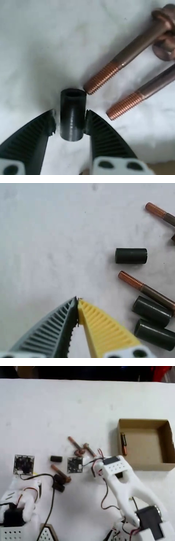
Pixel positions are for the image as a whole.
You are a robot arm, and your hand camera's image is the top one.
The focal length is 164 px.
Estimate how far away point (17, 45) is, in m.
0.10
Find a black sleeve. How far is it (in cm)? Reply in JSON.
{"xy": [73, 109], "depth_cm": 10.9}
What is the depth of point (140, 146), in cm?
15.6
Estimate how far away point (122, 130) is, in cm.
14.5
